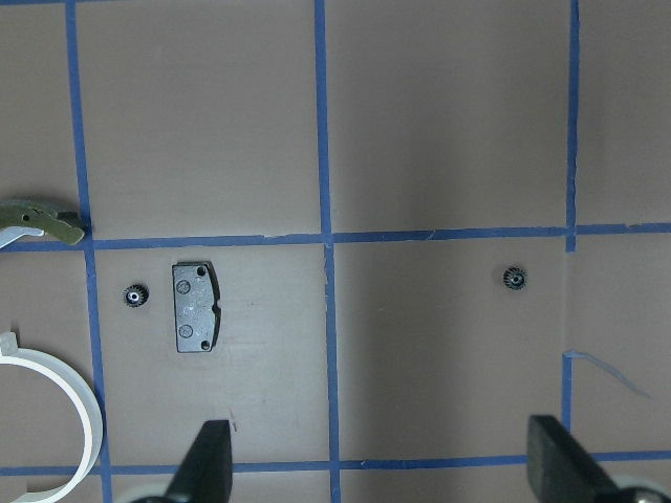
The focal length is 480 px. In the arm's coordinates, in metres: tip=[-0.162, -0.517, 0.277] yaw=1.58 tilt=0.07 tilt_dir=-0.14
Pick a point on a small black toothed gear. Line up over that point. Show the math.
Small black toothed gear: at (136, 293)
Where the gripper would land: (355, 264)
Offset right in the image: about -0.196 m
Offset up in the image: about -0.024 m
Image right, in the arm's axes = (cos(yaw), sin(yaw)) = (cos(1.58), sin(1.58)) = (-0.009, 1.000)
Image up, in the arm's axes = (-sin(yaw), cos(yaw)) = (-1.000, -0.009)
Move = offset right * image right + offset up * image up = -0.196 * (-0.009, 1.000) + (-0.024) * (-1.000, -0.009) = (0.026, -0.196) m
New position = tip + move = (-0.162, -0.517) + (0.026, -0.196) = (-0.136, -0.713) m
Distance to move = sqrt(0.026^2 + (-0.196)^2) = 0.198 m
Lined up before moving (within 0.02 m)? 0.198 >= 0.02, so no
